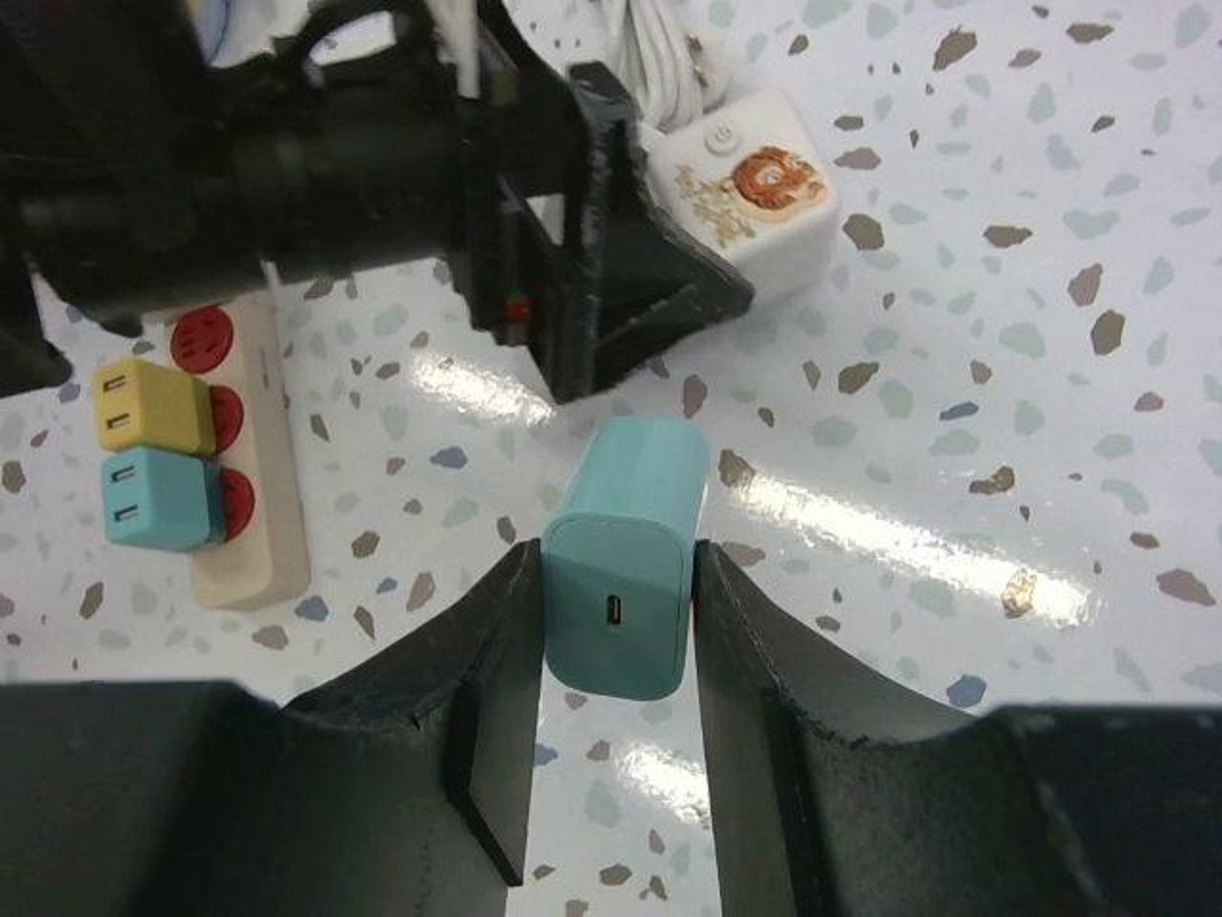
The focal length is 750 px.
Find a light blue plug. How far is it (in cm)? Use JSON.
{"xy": [621, 533], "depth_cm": 12.8}
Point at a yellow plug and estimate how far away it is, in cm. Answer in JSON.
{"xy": [155, 405], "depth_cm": 33.6}
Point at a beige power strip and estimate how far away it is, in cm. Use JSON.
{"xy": [226, 344], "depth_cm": 38.1}
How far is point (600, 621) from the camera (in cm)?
13.5
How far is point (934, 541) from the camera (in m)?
0.320
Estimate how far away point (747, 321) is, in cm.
35.5
